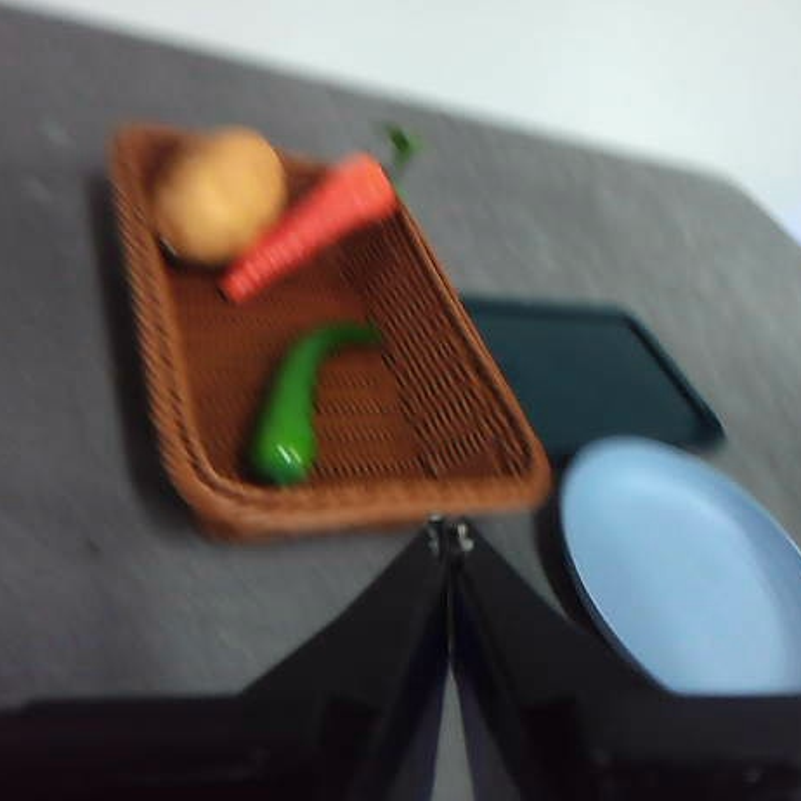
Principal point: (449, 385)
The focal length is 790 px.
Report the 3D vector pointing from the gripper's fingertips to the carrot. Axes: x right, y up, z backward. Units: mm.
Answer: (-90, 127, -365)
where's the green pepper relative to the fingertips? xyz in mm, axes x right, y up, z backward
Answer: (-78, 18, -263)
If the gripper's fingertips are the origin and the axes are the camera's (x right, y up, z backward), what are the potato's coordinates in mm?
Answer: (-130, 137, -309)
